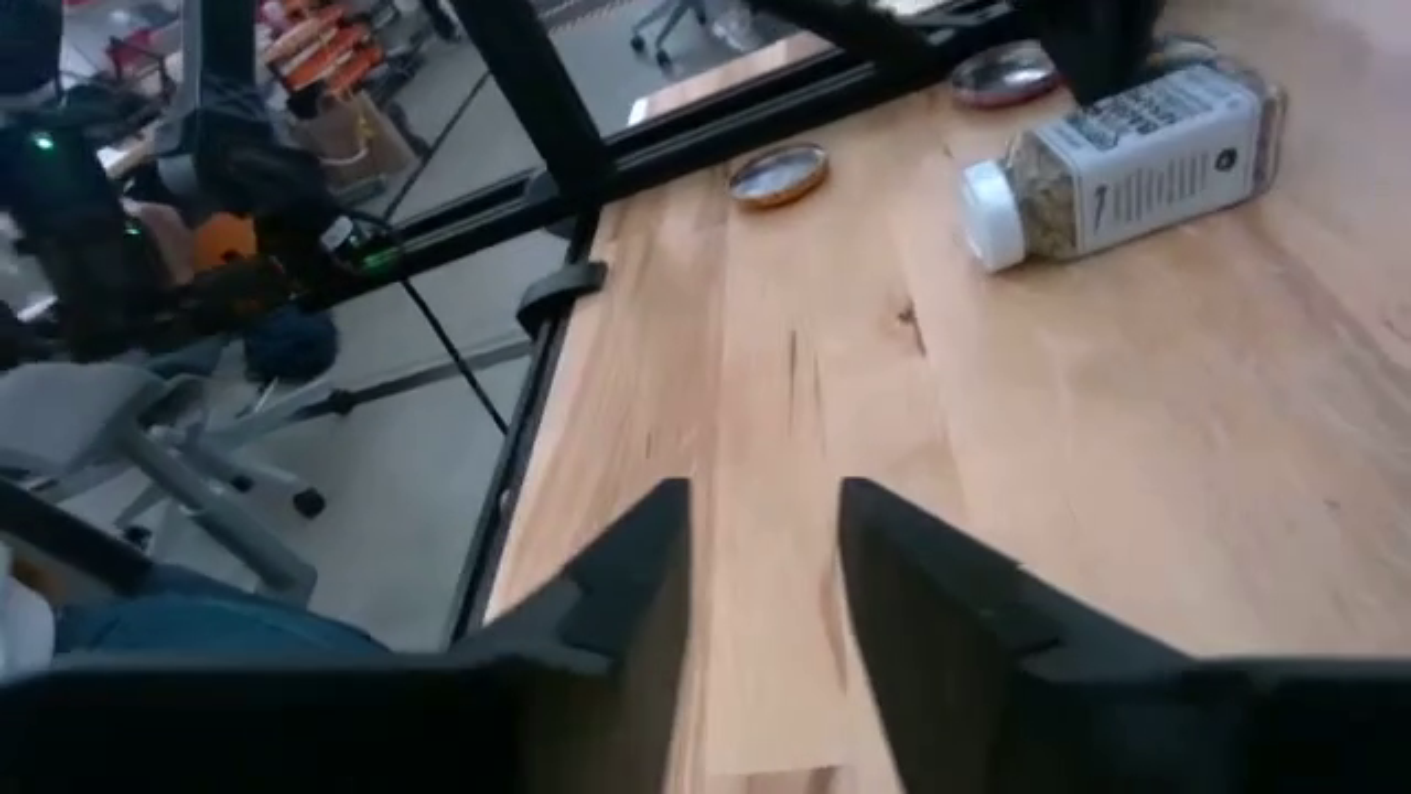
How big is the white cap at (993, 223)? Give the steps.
Physical size ≈ 4.2 cm
Endpoints: (974, 166), (1007, 265)
Size in pixels = √((1007 − 974)² + (265 − 166)²) = 104 px
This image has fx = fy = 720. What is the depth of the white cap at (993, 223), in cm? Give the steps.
Depth = focal length × physical size / size in pixels = 720 × 4.2 / 104 = 29.1 cm
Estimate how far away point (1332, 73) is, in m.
0.302
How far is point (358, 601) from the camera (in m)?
1.481
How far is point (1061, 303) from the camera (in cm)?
27.4
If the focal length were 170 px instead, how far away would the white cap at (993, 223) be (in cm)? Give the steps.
Depth = focal length × physical size / size in pixels = 170 × 4.2 / 104 = 6.9 cm
